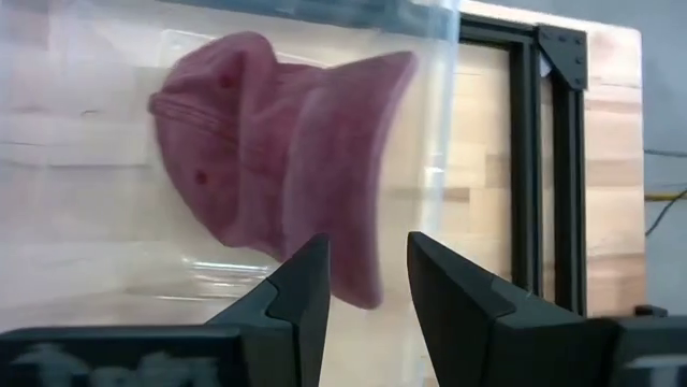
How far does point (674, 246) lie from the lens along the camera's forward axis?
1.269 meters

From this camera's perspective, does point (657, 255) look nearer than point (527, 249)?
No

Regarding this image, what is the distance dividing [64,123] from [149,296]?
0.139m

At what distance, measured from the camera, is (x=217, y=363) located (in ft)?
0.115

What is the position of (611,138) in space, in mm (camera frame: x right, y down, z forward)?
(302, -61, 385)

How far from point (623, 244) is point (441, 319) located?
0.426 metres

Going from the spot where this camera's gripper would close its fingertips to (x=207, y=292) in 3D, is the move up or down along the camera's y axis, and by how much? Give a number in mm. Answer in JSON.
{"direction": "down", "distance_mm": 60}

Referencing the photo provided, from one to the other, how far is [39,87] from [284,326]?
11.60 inches

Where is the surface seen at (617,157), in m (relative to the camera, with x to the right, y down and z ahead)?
(0.311, -0.040, 0.387)

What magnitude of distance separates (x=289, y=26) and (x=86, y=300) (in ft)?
0.860

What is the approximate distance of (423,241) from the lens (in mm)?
98

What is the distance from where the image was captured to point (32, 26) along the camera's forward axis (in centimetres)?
24.3

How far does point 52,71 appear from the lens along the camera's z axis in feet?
0.806

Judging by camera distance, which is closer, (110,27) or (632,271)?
(110,27)

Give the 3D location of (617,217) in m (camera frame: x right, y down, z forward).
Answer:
(0.310, 0.028, 0.386)

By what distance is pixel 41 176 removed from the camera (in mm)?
243

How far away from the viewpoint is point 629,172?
1.286ft

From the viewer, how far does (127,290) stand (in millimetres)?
256

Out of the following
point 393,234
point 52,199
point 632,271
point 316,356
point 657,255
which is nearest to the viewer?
point 316,356

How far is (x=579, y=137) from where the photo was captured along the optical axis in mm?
352

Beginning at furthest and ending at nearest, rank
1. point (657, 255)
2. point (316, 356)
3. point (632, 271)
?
point (657, 255) > point (632, 271) > point (316, 356)

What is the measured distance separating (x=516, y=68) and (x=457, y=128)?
0.288ft

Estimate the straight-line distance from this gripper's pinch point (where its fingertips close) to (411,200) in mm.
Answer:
218

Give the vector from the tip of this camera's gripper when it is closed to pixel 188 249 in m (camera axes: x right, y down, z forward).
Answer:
(-0.129, 0.025, 0.159)

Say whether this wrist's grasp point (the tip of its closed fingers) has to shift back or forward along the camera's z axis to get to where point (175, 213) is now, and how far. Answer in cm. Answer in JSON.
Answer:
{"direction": "forward", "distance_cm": 15.7}

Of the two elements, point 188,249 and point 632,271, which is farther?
point 632,271

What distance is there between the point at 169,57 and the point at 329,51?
0.128 meters
